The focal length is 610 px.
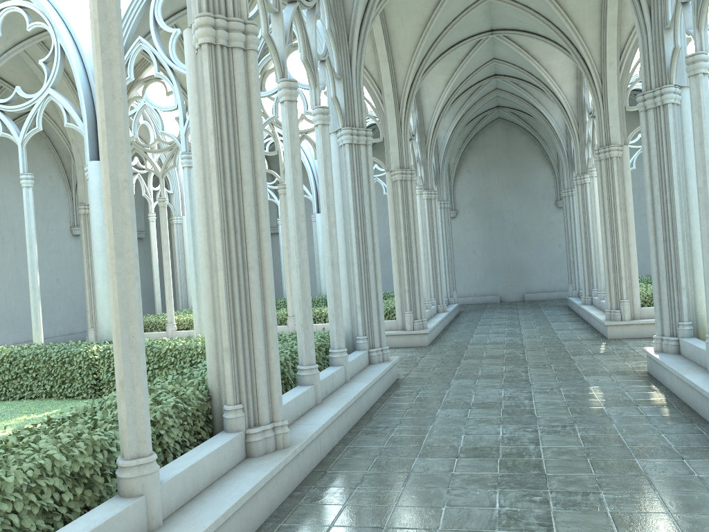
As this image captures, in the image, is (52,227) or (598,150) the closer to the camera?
(598,150)

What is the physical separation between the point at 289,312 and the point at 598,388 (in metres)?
8.29

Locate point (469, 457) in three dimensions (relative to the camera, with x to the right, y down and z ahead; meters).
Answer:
(1.08, 1.81, 5.81)

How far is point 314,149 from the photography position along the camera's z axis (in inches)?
587

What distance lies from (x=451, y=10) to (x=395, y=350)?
756 cm

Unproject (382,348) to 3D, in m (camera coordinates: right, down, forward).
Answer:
(0.45, 1.31, 9.75)

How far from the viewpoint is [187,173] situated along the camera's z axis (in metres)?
10.6

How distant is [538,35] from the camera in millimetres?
14693

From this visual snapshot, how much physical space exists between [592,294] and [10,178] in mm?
17971

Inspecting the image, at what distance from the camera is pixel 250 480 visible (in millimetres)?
4534

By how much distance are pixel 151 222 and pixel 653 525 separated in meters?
17.6

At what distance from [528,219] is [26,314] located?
19140 mm

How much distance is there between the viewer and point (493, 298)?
2607cm

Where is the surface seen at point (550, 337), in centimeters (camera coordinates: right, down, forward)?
(445, 161, 1393)

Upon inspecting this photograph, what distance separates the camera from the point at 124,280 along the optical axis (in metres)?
3.76

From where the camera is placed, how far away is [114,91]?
3773mm

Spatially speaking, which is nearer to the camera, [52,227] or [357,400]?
[357,400]

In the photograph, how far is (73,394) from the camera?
32.6ft

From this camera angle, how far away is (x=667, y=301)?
866cm

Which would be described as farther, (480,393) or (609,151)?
(609,151)

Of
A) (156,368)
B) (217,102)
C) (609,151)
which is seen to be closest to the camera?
(217,102)

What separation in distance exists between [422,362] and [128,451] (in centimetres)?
836

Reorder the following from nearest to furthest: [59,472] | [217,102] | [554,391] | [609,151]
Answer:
1. [59,472]
2. [217,102]
3. [554,391]
4. [609,151]
